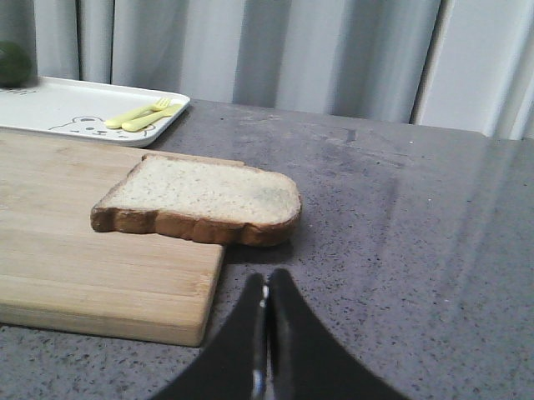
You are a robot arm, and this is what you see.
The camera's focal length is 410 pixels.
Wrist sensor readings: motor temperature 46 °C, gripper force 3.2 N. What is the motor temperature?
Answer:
The motor temperature is 46 °C.
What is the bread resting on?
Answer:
A wooden cutting board
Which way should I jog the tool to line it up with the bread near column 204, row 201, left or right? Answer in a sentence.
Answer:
For the bread near column 204, row 201, it's left.
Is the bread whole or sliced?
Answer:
The bread is sliced.
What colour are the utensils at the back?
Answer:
Pale yellow
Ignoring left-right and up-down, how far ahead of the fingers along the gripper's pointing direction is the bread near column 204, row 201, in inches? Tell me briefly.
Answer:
7.0 in forward.
